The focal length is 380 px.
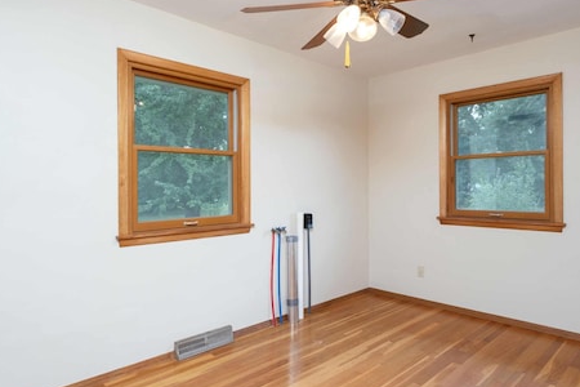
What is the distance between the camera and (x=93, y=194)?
2583 mm

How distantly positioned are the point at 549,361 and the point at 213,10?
3591mm

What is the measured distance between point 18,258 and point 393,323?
2970 millimetres

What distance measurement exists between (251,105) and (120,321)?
200 cm

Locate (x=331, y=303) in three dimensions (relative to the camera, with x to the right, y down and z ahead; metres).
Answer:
(0.47, 1.20, 4.14)

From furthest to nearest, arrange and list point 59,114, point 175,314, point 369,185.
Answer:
point 369,185, point 175,314, point 59,114

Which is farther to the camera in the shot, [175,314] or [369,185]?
[369,185]

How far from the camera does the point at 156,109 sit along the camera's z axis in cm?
294

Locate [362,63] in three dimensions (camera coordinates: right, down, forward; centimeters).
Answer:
(78, -138, 395)

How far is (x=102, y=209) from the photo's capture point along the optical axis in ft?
8.60

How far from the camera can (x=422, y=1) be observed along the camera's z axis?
8.34ft

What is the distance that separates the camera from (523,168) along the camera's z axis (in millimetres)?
3401

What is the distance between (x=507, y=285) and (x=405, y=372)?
61.3 inches

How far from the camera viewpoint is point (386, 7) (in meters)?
1.89

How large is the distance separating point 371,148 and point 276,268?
1.93m

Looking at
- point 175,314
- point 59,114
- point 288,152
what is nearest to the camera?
point 59,114

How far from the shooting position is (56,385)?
8.03ft

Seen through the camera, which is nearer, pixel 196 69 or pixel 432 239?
pixel 196 69

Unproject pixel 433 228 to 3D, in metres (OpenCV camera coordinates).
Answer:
(1.55, 0.38, 3.99)

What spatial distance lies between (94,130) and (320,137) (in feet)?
7.18

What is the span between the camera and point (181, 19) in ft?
9.68

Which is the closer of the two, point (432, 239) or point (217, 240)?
point (217, 240)

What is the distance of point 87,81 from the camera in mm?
2545
